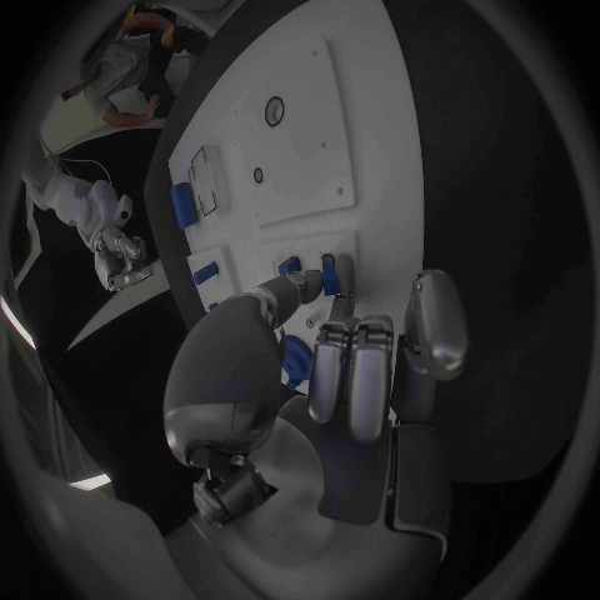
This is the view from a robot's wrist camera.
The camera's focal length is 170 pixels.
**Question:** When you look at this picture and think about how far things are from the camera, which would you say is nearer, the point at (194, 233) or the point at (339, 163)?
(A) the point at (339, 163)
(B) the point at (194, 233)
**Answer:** A

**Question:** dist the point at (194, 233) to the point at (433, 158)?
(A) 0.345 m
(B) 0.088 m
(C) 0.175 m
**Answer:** A

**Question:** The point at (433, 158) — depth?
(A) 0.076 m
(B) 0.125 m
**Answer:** A

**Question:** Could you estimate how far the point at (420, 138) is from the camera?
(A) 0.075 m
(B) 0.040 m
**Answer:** A

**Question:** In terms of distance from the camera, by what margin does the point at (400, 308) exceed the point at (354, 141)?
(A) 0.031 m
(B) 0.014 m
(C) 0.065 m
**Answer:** A

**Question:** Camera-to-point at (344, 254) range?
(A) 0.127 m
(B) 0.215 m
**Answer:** A

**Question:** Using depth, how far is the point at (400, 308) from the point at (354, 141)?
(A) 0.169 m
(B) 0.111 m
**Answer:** B

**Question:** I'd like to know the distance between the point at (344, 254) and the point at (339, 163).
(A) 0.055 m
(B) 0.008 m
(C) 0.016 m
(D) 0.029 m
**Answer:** A

